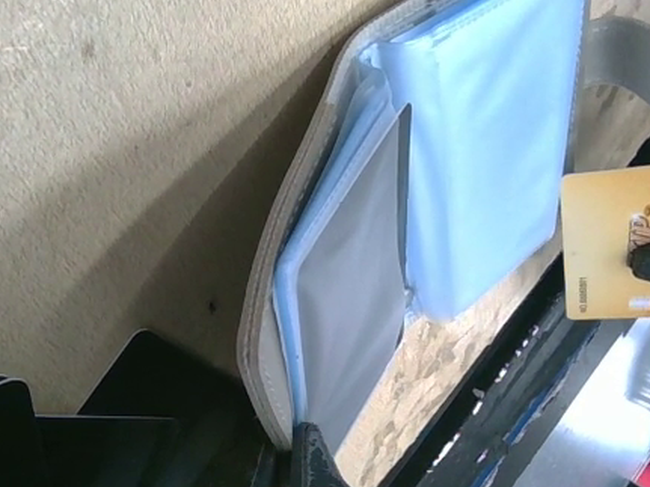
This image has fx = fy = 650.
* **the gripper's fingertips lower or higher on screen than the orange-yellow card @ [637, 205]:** lower
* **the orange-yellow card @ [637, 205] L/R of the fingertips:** right
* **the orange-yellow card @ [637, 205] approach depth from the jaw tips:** 9.1 centimeters
